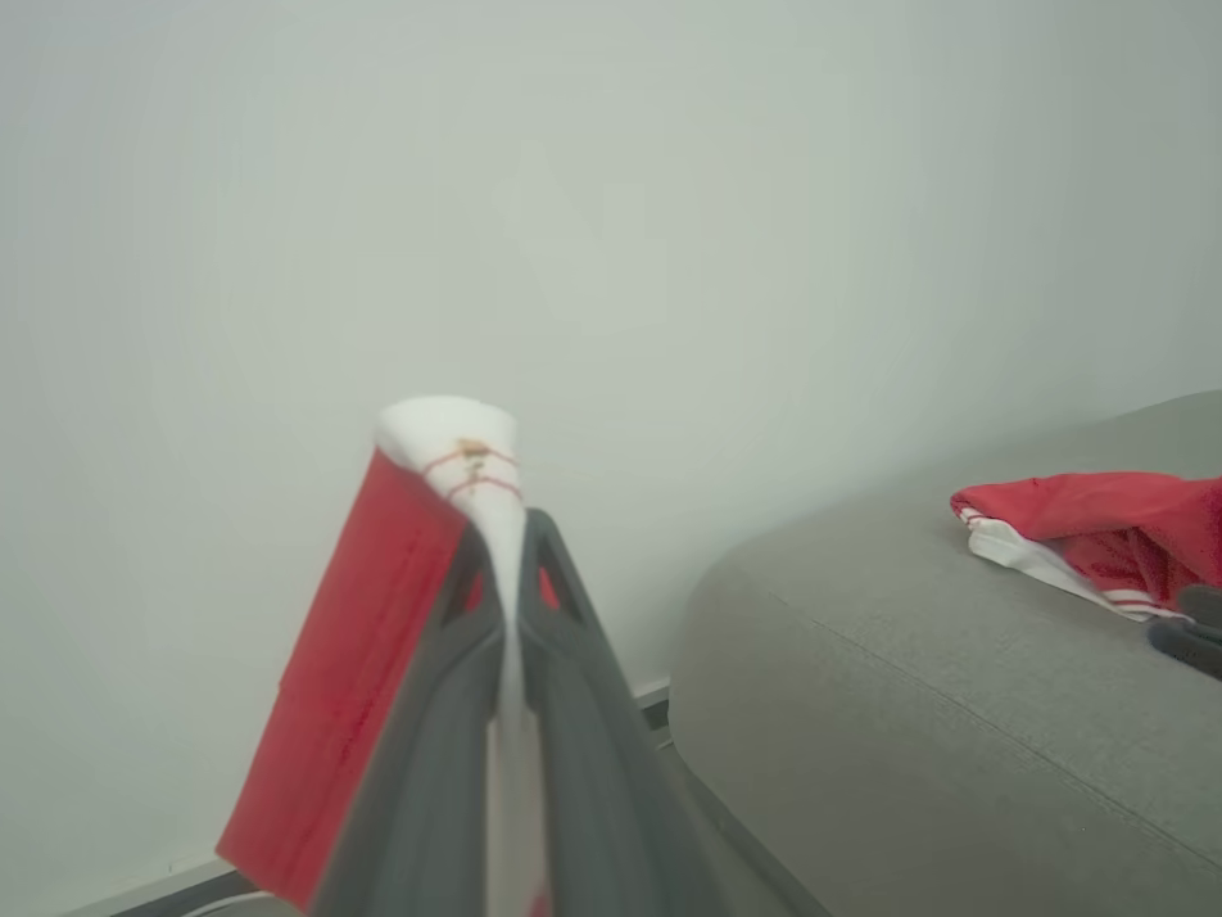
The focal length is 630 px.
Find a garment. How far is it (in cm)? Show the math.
Location: (1122, 536)
Endpoints: (1146, 473), (1149, 616)
Apparent span = √((1149 − 1146)² + (616 − 473)²) = 143 px
Real span ≈ 9.5 cm
Depth = focal length × real span / apparent span = 630 × 9.5 / 143 = 41.9 cm
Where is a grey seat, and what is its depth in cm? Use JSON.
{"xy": [946, 732], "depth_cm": 39.2}
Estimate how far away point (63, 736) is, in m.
0.526
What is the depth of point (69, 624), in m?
0.496
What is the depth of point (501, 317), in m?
0.558
